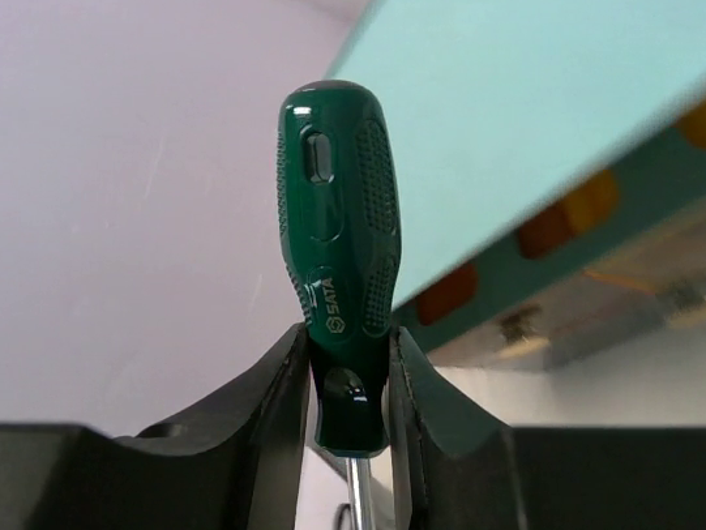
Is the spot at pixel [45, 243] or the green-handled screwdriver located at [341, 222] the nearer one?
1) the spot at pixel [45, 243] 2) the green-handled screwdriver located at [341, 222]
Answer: 2
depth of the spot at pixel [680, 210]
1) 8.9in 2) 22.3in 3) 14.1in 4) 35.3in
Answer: 1
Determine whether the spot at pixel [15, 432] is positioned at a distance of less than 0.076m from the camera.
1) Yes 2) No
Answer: 1
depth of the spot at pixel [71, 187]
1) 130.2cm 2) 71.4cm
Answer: 2
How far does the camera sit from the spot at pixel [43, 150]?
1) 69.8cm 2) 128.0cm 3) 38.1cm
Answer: 1
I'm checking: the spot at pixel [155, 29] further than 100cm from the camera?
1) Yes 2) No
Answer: 2
